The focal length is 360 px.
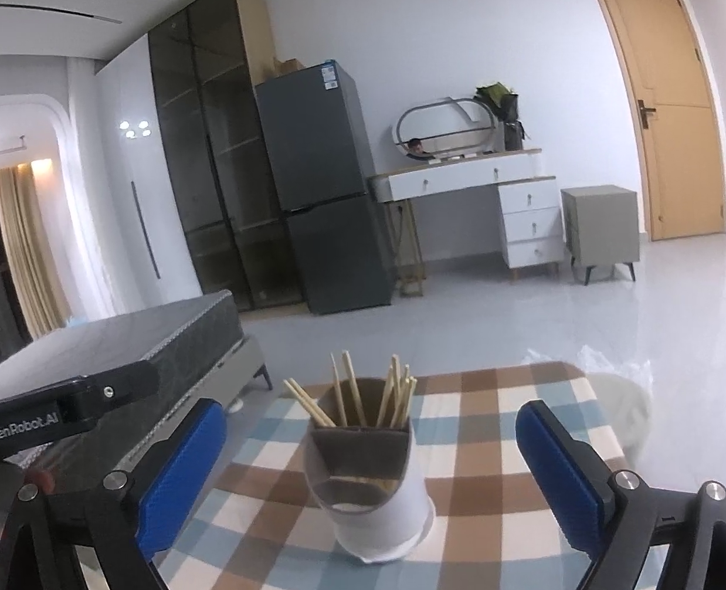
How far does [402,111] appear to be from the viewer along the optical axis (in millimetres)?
2099

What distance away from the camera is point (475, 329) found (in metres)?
1.52

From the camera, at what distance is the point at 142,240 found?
2336 mm

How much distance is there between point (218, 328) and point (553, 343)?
1240 millimetres

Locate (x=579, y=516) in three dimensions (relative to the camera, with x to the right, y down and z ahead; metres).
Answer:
(0.055, 0.057, 0.068)

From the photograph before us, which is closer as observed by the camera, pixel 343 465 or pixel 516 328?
pixel 343 465

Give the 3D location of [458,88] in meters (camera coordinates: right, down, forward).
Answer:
(0.598, -1.313, 1.968)

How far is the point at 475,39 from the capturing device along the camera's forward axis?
1822 millimetres

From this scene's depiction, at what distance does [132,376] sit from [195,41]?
2.55 m

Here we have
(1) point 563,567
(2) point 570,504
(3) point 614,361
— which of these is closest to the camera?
(2) point 570,504

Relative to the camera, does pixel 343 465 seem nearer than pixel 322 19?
Yes

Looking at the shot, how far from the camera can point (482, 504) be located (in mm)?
353

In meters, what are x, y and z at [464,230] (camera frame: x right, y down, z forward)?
(0.675, -0.431, 2.334)

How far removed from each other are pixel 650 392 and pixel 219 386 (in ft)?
4.51

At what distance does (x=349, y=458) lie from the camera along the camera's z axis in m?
0.34

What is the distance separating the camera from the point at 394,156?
221.5cm

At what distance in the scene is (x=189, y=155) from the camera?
6.711 ft

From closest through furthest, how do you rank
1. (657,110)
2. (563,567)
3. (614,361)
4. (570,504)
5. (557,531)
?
(570,504) < (563,567) < (557,531) < (614,361) < (657,110)

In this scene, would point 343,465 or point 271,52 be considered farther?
point 271,52

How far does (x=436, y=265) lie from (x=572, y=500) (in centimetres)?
242.4

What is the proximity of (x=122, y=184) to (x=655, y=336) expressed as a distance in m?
3.33

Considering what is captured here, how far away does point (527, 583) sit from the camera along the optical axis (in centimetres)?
23.6

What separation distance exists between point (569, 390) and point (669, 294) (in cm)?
140.4
